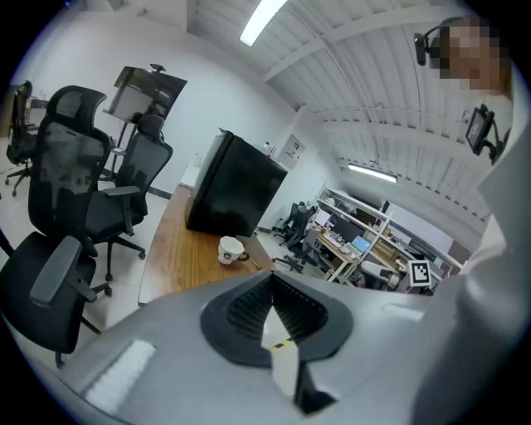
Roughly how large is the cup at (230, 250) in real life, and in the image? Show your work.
Real span ≈ 10.6 cm
Opposite edges: (218, 250), (244, 250)
Apparent span = 244 - 218 = 26 px
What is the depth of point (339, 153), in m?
3.190
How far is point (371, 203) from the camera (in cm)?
382.0
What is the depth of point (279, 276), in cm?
9.7
